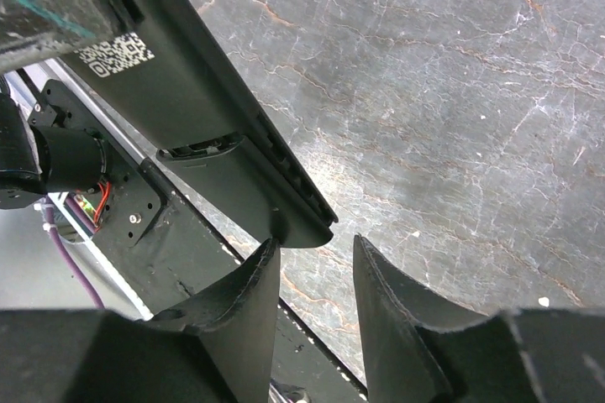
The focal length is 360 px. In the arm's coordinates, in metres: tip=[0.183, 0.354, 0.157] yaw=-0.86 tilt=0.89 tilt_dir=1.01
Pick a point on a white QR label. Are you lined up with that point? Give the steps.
White QR label: at (113, 56)
Spot straight below the gripper: (316, 244)
Gap right in the image ≈ -0.022 m
Gap up in the image ≈ 0.054 m
Image right, in the arm's axes = (cos(yaw), sin(yaw)) = (cos(-0.86), sin(-0.86)) = (0.652, -0.758)
Image up, in the arm's axes = (-sin(yaw), cos(yaw)) = (0.758, 0.652)
Move = gap right × image right + gap up × image up = -0.022 × (0.652, -0.758) + 0.054 × (0.758, 0.652) = (0.027, 0.052) m
Target = tip + move = (0.183, 0.354) + (0.027, 0.052) = (0.210, 0.406) m
Length of the move = √(0.027² + 0.052²) = 0.059 m
Lined up (within 0.02 m)? 0.059 ≥ 0.02, so no
